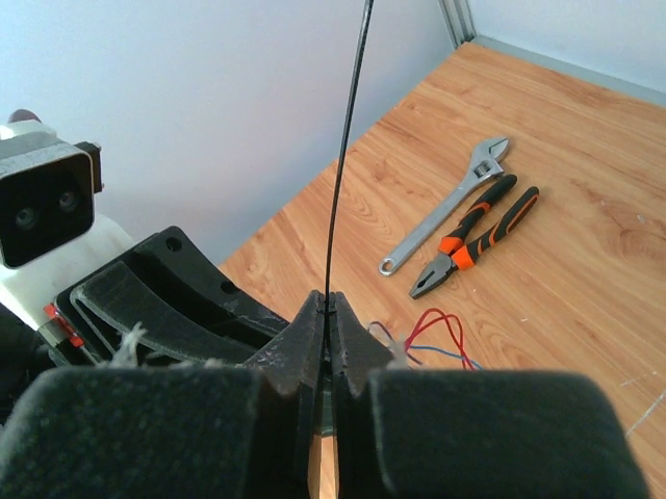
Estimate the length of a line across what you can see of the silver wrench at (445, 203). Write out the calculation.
Actual size ≈ 24.5 cm
Opposite edges: (379, 270), (508, 140)
Size in the image = sqrt((508 - 379)^2 + (270 - 140)^2) = 183 px
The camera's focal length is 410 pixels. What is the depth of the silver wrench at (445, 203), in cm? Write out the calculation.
Depth = focal length * actual size / size in the image = 410 * 24.5 / 183 = 54.9 cm
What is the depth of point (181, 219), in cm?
70.8
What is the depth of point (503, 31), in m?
0.661
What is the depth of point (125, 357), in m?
0.153
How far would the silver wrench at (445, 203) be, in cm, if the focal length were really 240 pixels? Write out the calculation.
Depth = focal length * actual size / size in the image = 240 * 24.5 / 183 = 32.1 cm
